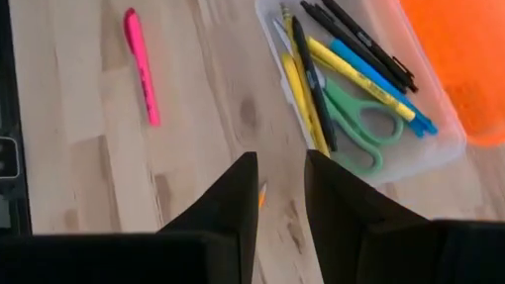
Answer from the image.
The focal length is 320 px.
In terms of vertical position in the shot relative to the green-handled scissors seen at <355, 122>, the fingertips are further down.
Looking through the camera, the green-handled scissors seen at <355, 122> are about 12.1 inches away.
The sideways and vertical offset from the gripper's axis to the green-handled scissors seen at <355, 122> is 3.6 inches to the right and 2.6 inches down.
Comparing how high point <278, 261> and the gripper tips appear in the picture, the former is lower.
